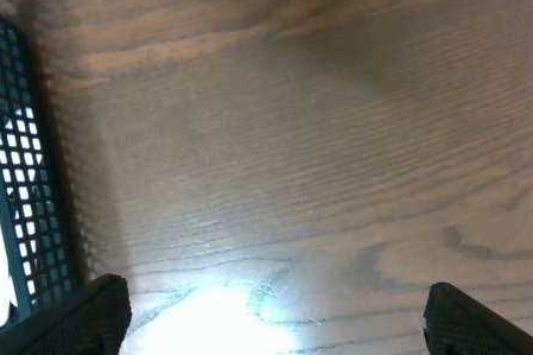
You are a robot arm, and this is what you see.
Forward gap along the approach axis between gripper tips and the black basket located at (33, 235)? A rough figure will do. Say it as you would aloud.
fourteen centimetres
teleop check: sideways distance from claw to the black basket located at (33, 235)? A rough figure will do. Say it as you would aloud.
left by sixteen centimetres
